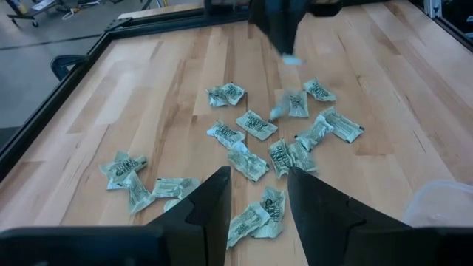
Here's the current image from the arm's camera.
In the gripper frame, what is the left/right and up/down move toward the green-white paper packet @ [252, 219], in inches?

right by 0.1, then down by 4.3

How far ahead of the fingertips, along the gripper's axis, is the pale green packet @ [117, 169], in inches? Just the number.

6.8

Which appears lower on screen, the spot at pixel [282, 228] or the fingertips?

the spot at pixel [282, 228]

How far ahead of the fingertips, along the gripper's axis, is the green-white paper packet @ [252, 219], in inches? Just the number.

4.1

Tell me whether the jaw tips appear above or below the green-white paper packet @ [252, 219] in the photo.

above

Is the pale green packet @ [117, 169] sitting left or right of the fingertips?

left

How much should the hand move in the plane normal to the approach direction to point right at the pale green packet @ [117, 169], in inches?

left by 6.5, then down by 3.5

